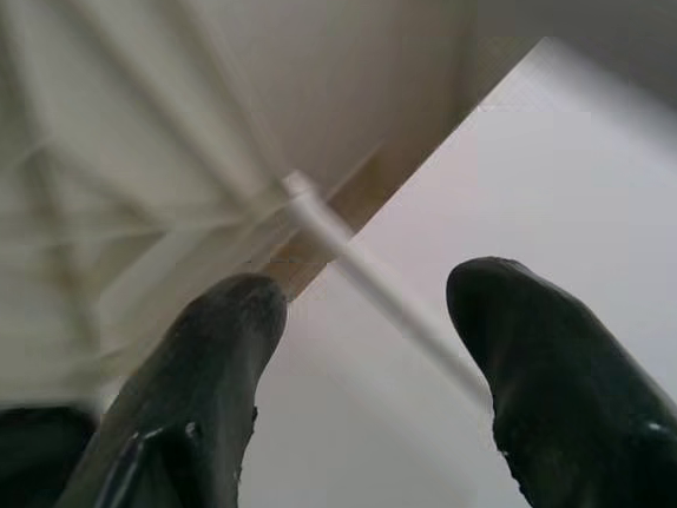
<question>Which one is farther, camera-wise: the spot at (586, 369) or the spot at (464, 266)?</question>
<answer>the spot at (464, 266)</answer>
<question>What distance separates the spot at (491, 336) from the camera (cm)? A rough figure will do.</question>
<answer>~9 cm</answer>
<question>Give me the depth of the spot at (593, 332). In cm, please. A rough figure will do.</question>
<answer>~7 cm</answer>
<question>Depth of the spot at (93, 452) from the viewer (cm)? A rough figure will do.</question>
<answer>~6 cm</answer>
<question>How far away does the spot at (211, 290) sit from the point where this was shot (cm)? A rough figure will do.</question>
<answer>~8 cm</answer>
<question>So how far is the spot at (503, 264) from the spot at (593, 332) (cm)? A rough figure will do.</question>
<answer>~3 cm</answer>
